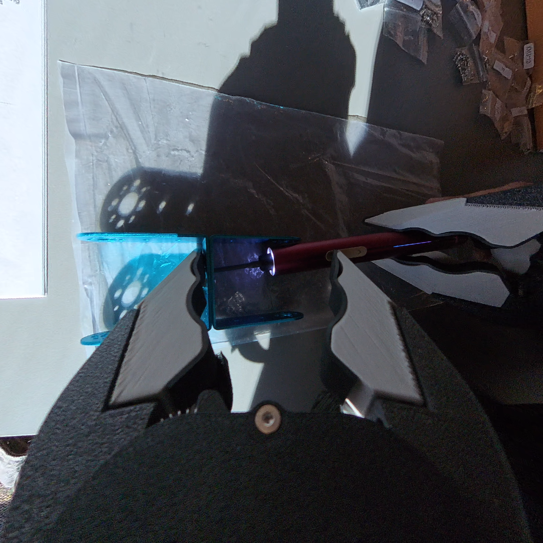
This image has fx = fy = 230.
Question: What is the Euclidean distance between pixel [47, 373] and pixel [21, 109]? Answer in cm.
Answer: That's roughly 14.2 centimeters.

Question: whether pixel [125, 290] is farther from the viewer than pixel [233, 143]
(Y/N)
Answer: N

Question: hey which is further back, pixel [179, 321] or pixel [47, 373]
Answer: Pixel [47, 373] lies farther out.

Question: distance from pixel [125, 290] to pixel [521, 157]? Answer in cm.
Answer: I'd say 47.8 centimeters.

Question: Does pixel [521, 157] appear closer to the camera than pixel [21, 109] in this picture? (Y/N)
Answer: N

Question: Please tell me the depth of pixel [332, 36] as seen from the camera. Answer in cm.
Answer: The depth is 19.4 centimeters.

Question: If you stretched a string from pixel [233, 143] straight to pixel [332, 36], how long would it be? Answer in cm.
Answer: Roughly 13.9 centimeters.

